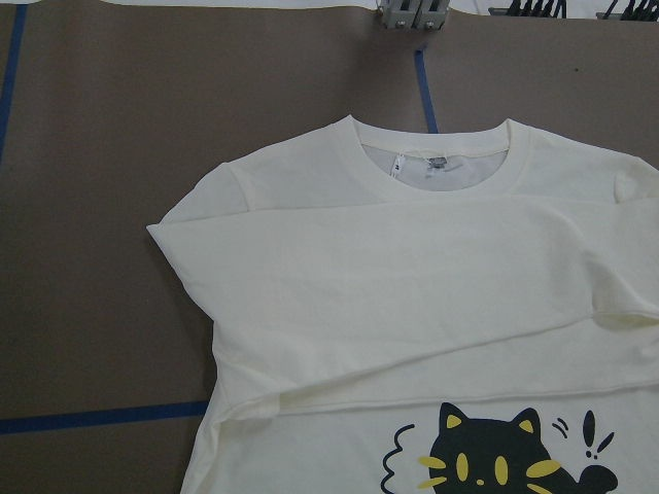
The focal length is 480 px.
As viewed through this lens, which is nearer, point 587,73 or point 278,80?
point 278,80

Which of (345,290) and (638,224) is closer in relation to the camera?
(345,290)

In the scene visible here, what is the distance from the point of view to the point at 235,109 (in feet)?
1.508

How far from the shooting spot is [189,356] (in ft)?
1.210

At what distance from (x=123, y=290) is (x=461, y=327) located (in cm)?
27.8

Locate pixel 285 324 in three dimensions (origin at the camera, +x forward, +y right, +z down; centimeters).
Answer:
(38.4, -3.6, 6.0)

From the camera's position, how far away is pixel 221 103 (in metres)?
0.461

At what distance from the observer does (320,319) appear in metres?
0.390

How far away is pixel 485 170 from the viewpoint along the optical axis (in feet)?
1.547

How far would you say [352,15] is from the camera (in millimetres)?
526

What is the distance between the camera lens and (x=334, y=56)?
1.646 ft

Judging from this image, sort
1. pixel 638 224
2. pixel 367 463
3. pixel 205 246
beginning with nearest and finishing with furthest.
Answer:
pixel 367 463 < pixel 205 246 < pixel 638 224

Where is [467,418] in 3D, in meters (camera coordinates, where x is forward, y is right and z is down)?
(0.376, 0.108, 0.132)

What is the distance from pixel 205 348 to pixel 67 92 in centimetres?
27.6

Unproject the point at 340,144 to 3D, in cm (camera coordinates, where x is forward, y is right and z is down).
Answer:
(45.9, 1.0, -10.1)

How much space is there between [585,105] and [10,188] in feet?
1.869

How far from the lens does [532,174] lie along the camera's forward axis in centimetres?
47.6

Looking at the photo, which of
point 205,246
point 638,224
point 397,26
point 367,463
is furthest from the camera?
point 397,26

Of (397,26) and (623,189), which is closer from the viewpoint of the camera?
(623,189)

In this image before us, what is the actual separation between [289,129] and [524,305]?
26.9 cm

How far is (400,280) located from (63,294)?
10.68 inches

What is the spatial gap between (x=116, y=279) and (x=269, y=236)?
0.416 ft

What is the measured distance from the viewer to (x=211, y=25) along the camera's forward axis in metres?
0.496
